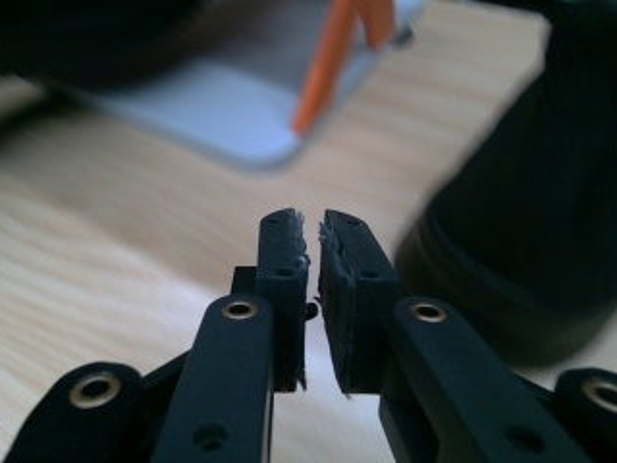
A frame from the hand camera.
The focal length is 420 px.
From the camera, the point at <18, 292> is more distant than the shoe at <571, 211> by 1.7 inches.
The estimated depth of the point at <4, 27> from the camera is 8.6 inches.
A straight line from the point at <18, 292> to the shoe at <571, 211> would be 8.7 inches long.
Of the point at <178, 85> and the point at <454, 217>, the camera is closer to the point at <454, 217>.
